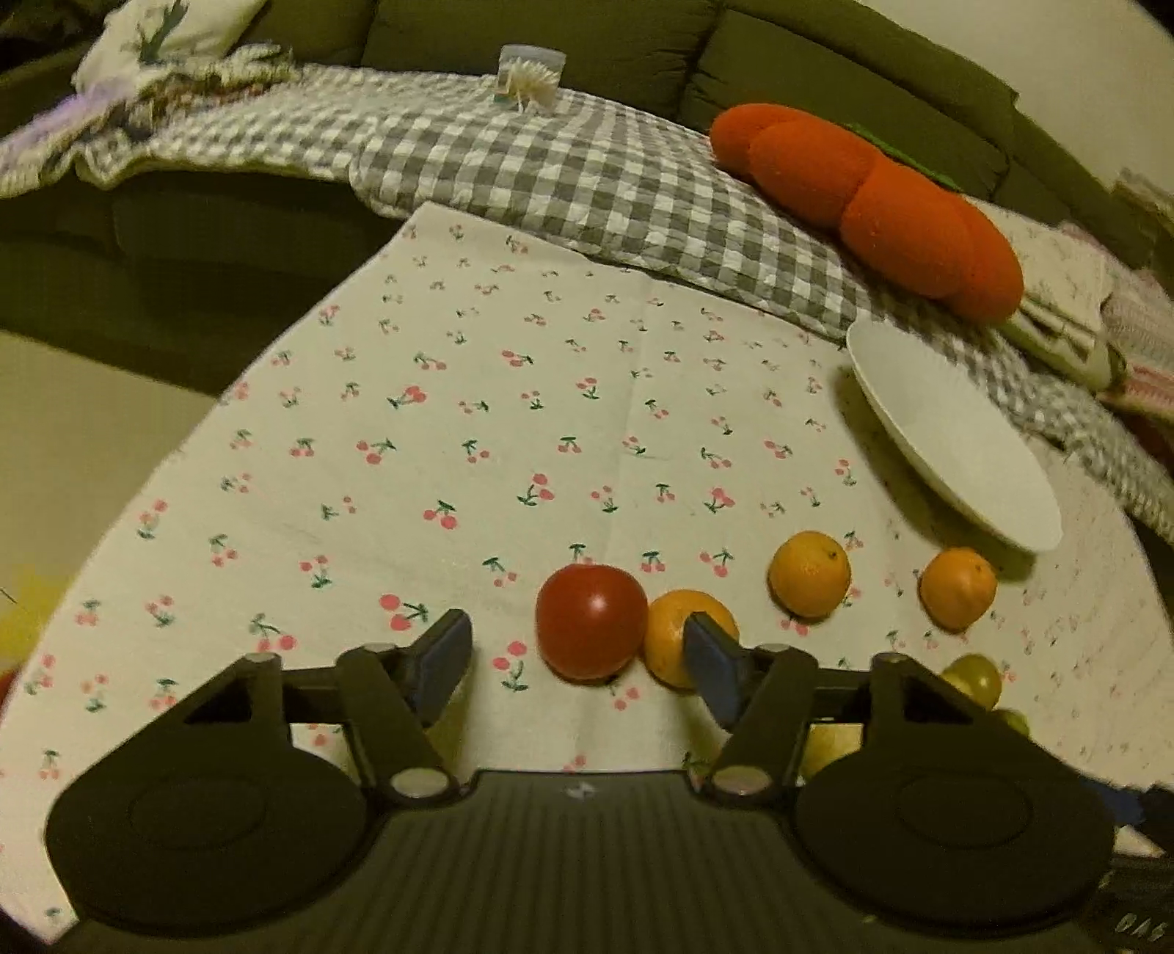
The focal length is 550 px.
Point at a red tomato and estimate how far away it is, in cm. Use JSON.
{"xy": [588, 610], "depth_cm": 16.2}
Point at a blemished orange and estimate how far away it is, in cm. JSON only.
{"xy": [808, 574], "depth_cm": 20.2}
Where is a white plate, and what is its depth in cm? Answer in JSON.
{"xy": [939, 419], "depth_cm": 35.0}
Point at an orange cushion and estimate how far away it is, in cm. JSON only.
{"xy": [808, 164], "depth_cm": 36.2}
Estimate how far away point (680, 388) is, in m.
0.30
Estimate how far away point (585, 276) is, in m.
0.36
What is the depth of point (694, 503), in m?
0.24
